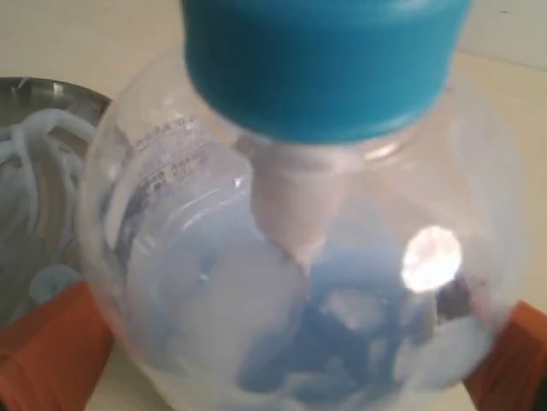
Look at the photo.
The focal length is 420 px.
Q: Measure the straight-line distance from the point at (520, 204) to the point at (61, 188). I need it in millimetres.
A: 316 millimetres.
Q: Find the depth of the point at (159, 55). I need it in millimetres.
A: 395 millimetres.
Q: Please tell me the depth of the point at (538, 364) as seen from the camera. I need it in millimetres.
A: 76 millimetres.
